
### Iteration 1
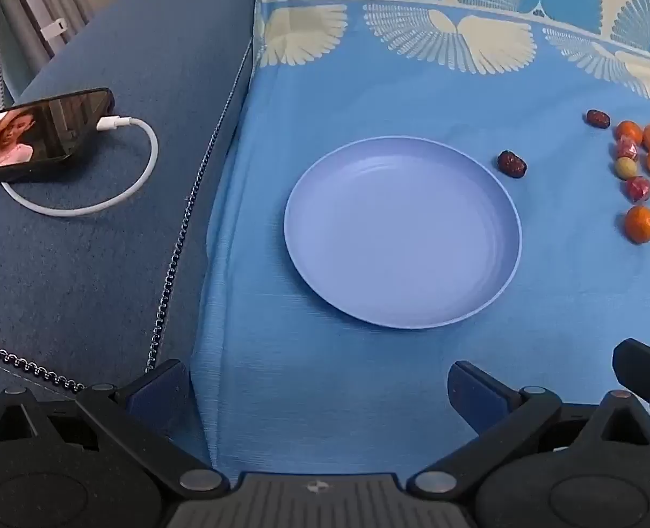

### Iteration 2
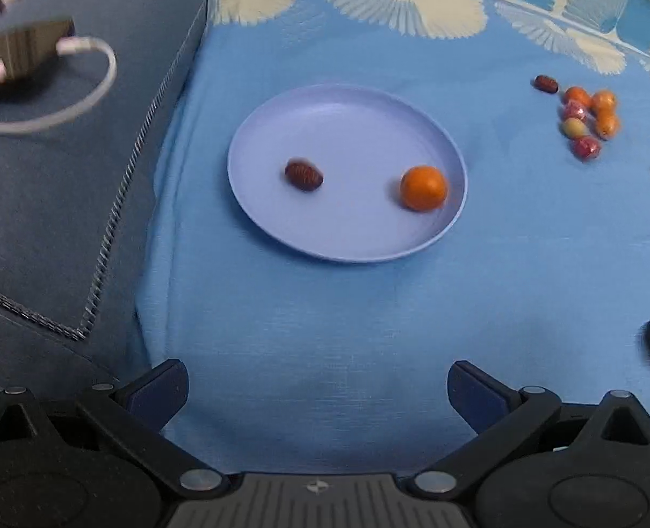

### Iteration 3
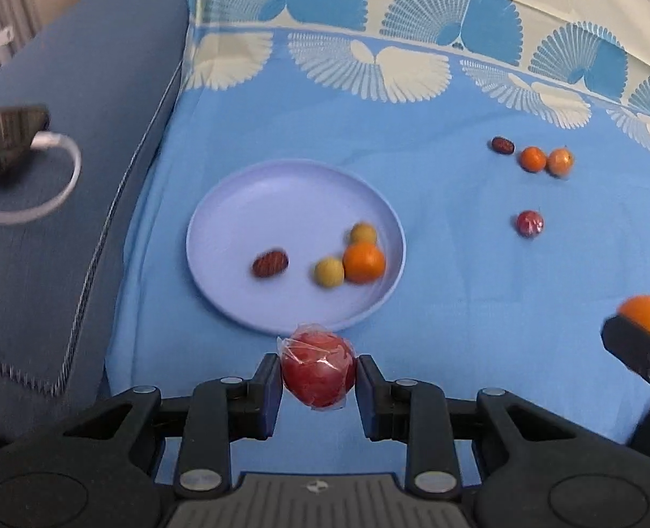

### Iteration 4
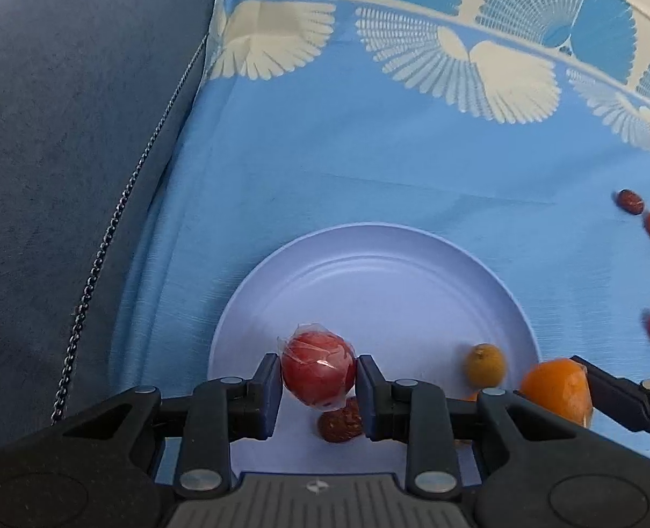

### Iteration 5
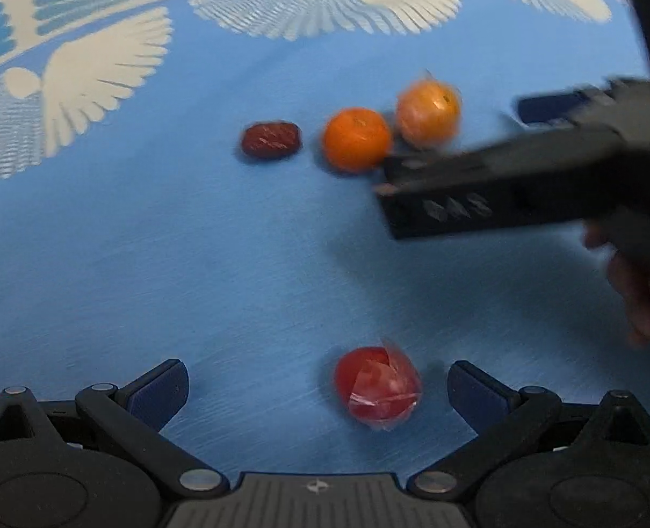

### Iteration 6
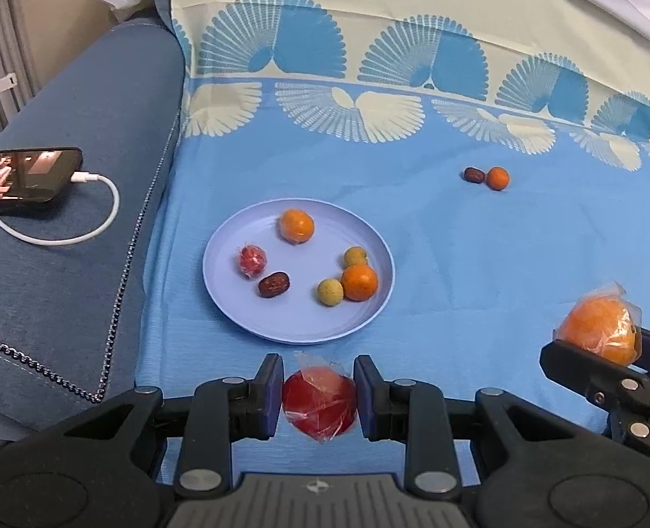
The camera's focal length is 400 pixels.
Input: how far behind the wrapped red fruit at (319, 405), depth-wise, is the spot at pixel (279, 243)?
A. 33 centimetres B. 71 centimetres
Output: A
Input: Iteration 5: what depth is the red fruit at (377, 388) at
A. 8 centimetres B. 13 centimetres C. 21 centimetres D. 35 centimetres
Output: B
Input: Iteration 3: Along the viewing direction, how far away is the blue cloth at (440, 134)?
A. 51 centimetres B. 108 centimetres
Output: A
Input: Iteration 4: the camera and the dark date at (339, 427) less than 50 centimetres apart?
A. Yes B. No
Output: A
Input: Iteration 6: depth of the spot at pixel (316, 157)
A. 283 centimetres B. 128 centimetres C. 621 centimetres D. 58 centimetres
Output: D
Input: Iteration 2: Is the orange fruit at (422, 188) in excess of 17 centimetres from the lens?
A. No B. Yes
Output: B
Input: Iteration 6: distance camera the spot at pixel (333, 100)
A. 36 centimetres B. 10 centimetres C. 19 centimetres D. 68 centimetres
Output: D
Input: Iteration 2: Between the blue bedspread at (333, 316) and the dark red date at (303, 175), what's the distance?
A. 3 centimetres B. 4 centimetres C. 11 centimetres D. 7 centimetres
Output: C
